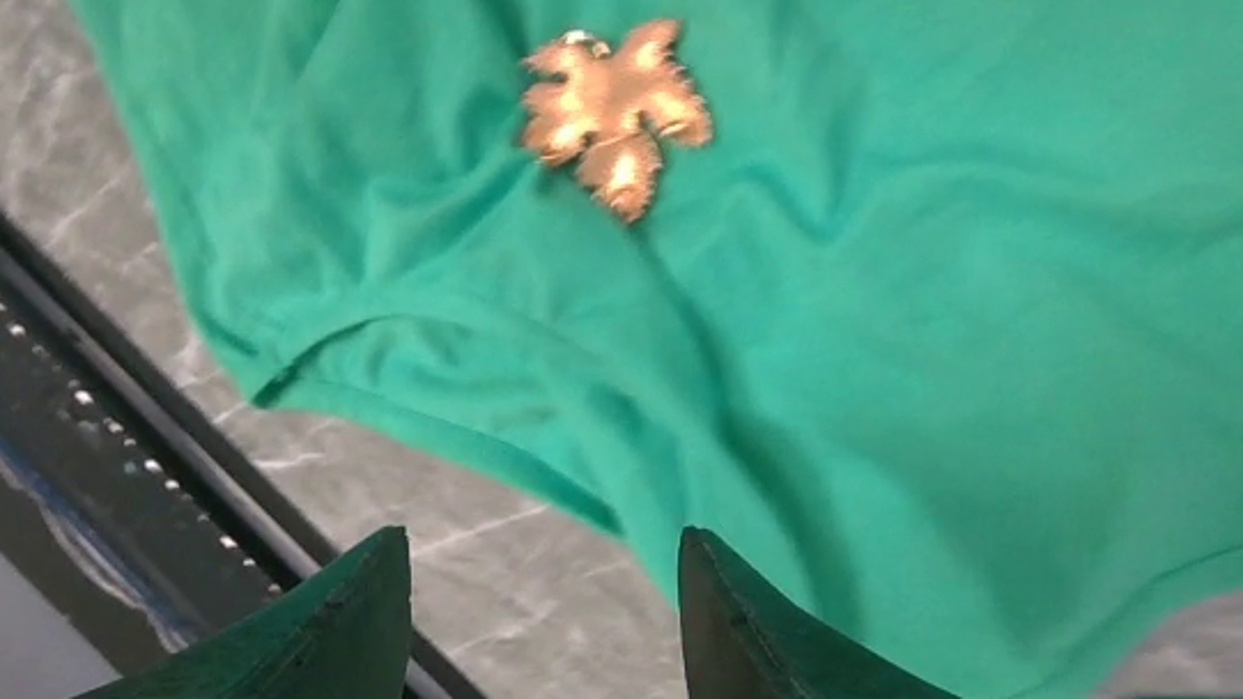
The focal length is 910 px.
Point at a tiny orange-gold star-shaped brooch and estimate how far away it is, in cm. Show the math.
Location: (605, 106)
Edge pixels: (558, 166), (679, 31)
Apparent size = sqrt((679 - 558)^2 + (166 - 31)^2) = 181 px
Real size ≈ 4.1 cm
Depth = focal length * real size / apparent size = 910 * 4.1 / 181 = 20.6 cm
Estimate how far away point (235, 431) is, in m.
0.316
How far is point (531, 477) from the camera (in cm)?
25.8
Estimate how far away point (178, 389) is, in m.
0.322
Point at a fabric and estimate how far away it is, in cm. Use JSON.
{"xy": [940, 336], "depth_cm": 19.6}
